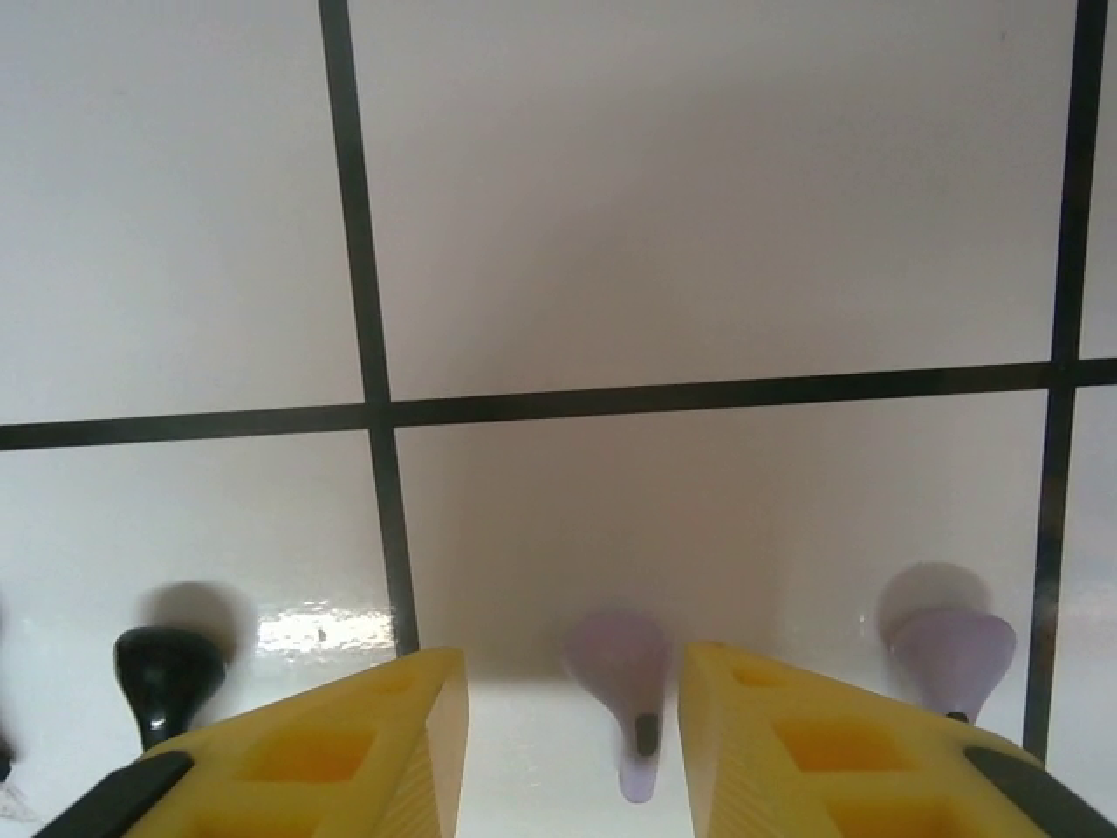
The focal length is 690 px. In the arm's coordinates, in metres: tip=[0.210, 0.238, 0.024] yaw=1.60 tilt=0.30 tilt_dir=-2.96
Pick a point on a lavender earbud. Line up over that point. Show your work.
Lavender earbud: pixel (623, 671)
Where the gripper would land: (576, 629)
Gap right in the image ~ 0.007 m
Gap up in the image ~ -0.006 m
Image right, in the arm's axes = (cos(yaw), sin(yaw)) = (cos(1.60), sin(1.60)) = (-0.029, 1.000)
Image up, in the arm's axes = (-sin(yaw), cos(yaw)) = (-1.000, -0.029)
Move = gap right * image right + gap up * image up = 0.007 * (-0.029, 1.000) + (-0.006) * (-1.000, -0.029) = (0.006, 0.007) m
Goal = tip + move = (0.210, 0.238) + (0.006, 0.007) = (0.216, 0.245) m
Distance to move = sqrt(0.006**2 + 0.007**2) = 0.009 m
Lined up to begin with (within 0.02 m)? 0.009 < 0.02, so yes
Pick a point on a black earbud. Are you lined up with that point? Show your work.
Black earbud: pixel (166, 671)
Where the gripper would land: (576, 629)
Gap right in the image ~ -0.062 m
Gap up in the image ~ -0.002 m
Image right, in the arm's axes = (cos(yaw), sin(yaw)) = (cos(1.60), sin(1.60)) = (-0.029, 1.000)
Image up, in the arm's axes = (-sin(yaw), cos(yaw)) = (-1.000, -0.029)
Move = gap right * image right + gap up * image up = -0.062 * (-0.029, 1.000) + (-0.002) * (-1.000, -0.029) = (0.004, -0.062) m
Goal = tip + move = (0.210, 0.238) + (0.004, -0.062) = (0.214, 0.176) m
Distance to move = sqrt(0.004**2 + (-0.062)**2) = 0.062 m
Lined up (within 0.02 m)? 0.062 >= 0.02, so no
